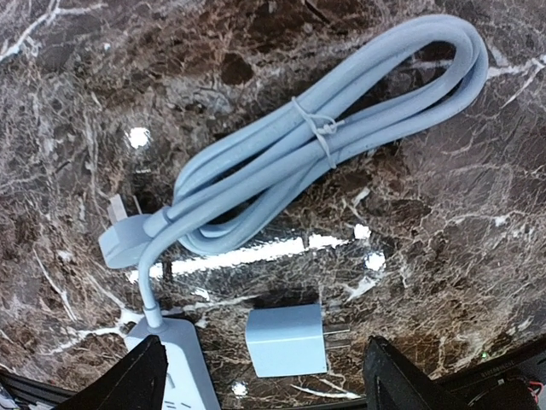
1. From the wrist camera's view, which side of the pale blue power strip at (175, 367) faces toward the gripper: left or right?
right
2. Shove the small light-blue plug cube at (286, 340) toward the pale blue power strip at (175, 367): does it go right or left in this picture?
left
